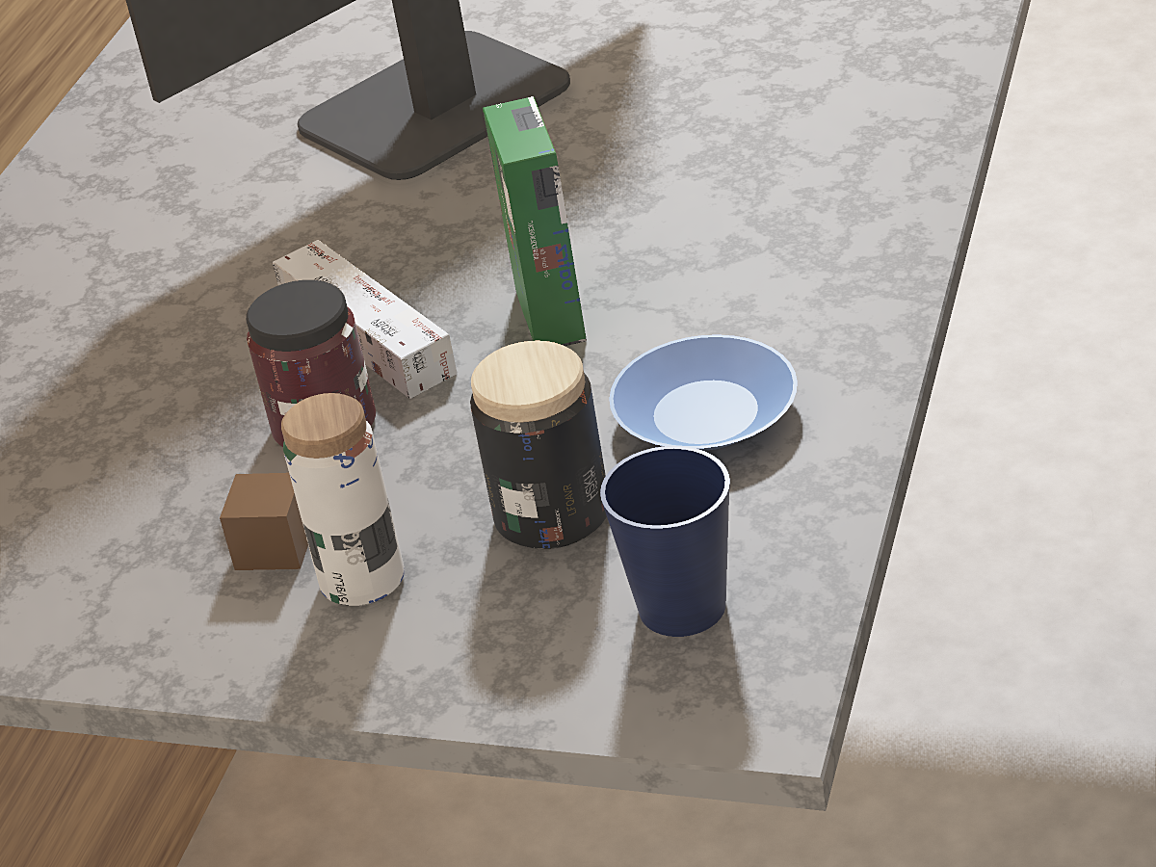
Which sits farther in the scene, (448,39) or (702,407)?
(448,39)

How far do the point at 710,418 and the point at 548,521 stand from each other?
180 mm

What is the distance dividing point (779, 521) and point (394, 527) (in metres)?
0.273

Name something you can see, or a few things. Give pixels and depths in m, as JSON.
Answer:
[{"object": "plate", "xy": [703, 391], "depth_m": 1.847}, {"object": "box", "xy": [535, 222], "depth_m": 1.853}]

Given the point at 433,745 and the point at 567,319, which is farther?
the point at 567,319

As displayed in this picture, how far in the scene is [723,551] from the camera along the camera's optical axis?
161.2 cm

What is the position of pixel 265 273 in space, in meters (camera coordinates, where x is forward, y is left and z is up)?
(2.072, 0.267, 0.137)

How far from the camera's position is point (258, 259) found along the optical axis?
2090mm

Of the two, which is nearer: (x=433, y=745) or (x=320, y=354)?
(x=433, y=745)

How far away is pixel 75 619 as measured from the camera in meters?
1.739

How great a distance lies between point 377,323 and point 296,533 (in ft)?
0.787

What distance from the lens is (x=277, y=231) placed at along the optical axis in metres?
2.123

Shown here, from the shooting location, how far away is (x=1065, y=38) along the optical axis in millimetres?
3911

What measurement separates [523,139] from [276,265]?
0.277 meters

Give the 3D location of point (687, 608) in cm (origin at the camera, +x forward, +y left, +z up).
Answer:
(161.9, -7.3, -11.7)

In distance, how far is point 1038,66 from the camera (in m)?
3.850

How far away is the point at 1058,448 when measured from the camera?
10.144 feet

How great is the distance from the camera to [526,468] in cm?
167.9
